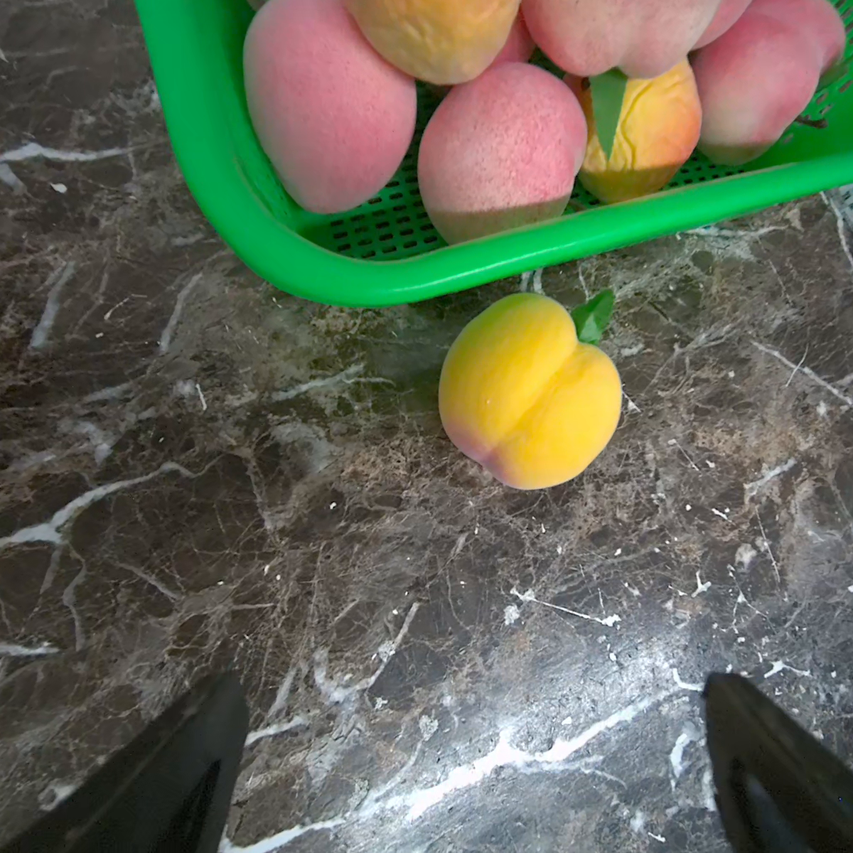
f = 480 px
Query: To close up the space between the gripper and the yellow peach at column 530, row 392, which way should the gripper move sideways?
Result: Right
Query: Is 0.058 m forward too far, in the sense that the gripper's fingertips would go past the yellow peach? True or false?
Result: False
